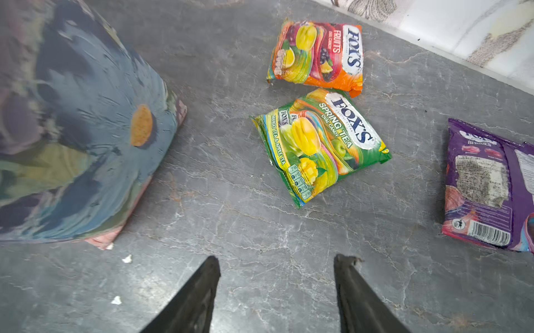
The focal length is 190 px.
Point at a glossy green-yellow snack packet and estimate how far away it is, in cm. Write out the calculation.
Position in the image: (321, 141)
Edge pixels: (273, 164), (362, 117)
Size in pixels = sqrt((362 - 273)**2 + (164 - 117)**2) = 101 px
Actual size ~ 14.0 cm
Depth = focal length * actual size / size in pixels = 190 * 14.0 / 101 = 26.3 cm
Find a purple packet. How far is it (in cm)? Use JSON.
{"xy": [490, 163], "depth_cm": 23.2}
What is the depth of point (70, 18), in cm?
9.8
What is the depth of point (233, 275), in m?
0.224
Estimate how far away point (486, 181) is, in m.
0.225
